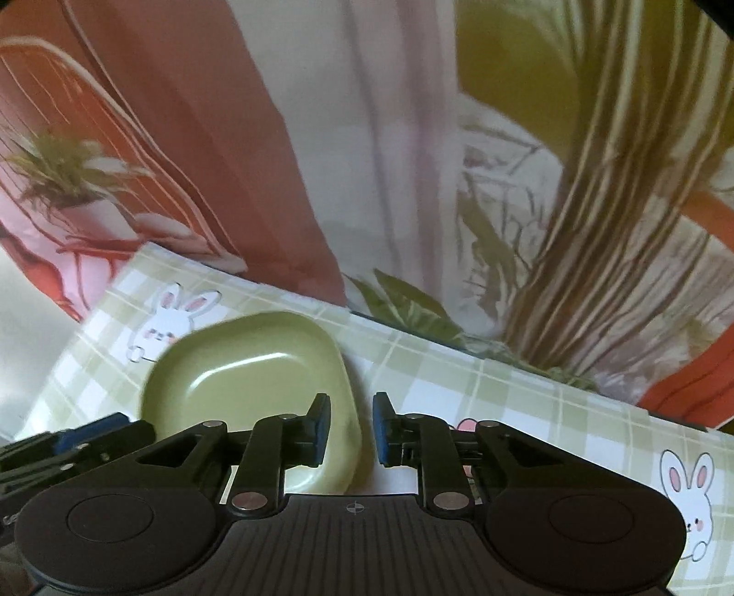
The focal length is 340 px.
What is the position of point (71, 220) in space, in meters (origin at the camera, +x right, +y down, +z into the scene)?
(-0.410, -0.147, 0.350)

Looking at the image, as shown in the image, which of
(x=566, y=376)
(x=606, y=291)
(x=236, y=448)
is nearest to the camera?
(x=236, y=448)

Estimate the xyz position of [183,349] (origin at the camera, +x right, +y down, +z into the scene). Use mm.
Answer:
(-128, 20, 232)

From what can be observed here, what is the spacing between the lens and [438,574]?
4.0 centimetres

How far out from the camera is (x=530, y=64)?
8.9cm

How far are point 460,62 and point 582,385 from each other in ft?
0.883

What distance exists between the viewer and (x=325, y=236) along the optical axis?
0.249 m

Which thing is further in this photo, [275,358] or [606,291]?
[275,358]

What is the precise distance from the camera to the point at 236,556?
4.2 cm

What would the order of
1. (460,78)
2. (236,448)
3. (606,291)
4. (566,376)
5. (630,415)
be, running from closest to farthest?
1. (236,448)
2. (460,78)
3. (606,291)
4. (630,415)
5. (566,376)

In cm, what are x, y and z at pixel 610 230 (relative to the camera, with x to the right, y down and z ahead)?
(12.9, -4.6, 13.4)

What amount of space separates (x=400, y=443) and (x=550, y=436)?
16.4cm

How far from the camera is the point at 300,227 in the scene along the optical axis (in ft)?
0.818

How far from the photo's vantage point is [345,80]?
0.418 ft

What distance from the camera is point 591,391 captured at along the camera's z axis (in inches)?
9.74

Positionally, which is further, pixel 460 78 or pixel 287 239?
pixel 287 239

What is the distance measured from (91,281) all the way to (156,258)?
310 mm

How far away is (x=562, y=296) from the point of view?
19.4 cm

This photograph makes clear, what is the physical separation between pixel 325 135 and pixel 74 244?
1.767 ft

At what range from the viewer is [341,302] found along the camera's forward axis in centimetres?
32.3

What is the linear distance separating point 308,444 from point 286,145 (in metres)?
0.165

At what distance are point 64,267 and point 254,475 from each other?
74.1 centimetres

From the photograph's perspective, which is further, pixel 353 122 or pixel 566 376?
pixel 566 376
